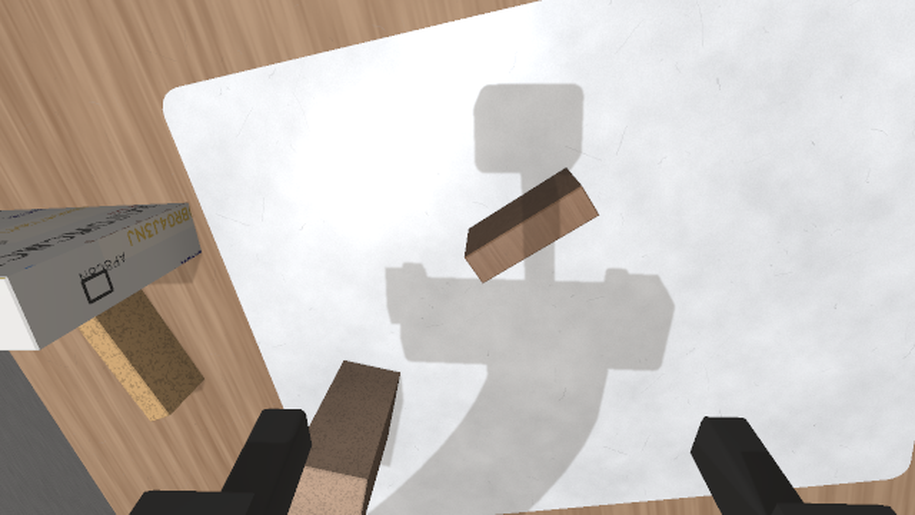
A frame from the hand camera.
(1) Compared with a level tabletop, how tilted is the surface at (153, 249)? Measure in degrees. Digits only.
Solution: 90
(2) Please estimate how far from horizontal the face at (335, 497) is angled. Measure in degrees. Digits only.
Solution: 0
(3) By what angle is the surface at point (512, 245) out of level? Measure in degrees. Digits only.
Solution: 0
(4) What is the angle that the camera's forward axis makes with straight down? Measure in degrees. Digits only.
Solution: 22
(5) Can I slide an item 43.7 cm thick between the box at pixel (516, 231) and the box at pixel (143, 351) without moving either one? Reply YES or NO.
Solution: NO.
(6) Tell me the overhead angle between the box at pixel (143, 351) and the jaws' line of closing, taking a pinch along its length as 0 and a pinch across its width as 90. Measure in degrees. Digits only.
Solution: 67
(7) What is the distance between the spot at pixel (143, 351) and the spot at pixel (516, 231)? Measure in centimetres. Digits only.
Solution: 24.8
